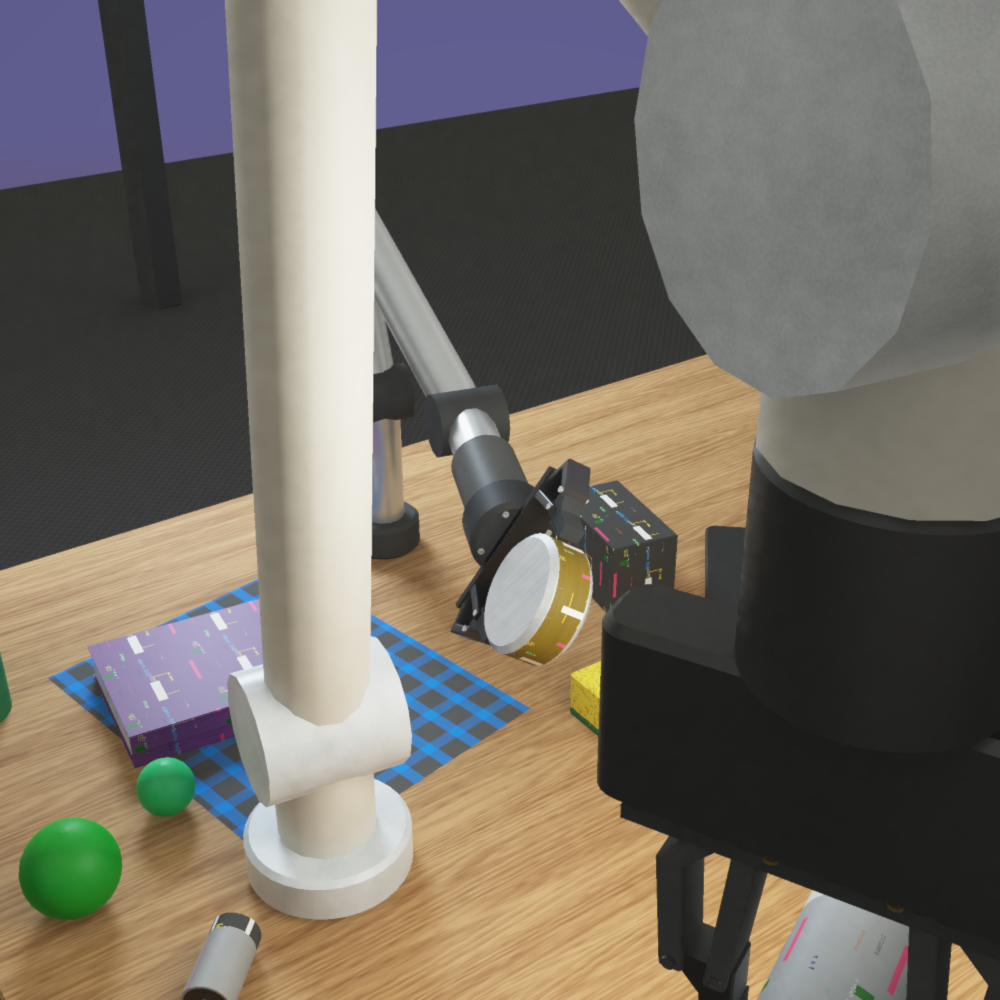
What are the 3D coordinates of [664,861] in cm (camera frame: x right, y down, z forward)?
(4.8, 10.5, 38.0)

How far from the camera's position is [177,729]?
102.9 centimetres

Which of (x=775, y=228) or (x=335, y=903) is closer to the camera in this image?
(x=775, y=228)

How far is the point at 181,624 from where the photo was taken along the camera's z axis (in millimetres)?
1147

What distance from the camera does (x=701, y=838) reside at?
36.6 centimetres

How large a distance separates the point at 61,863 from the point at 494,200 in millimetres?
4375

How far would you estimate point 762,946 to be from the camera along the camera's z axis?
2.845 feet

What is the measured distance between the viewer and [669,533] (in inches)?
47.01

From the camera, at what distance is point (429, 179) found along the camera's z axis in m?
5.264

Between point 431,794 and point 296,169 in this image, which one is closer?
point 296,169

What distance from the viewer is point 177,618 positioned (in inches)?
47.60

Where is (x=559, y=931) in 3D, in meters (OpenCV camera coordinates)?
(0.040, 0.289, 0.879)

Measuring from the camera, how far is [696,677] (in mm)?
339

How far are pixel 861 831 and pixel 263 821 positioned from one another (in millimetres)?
659

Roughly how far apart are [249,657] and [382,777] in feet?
0.557

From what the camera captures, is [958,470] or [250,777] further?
[250,777]

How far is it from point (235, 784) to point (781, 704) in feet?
2.529
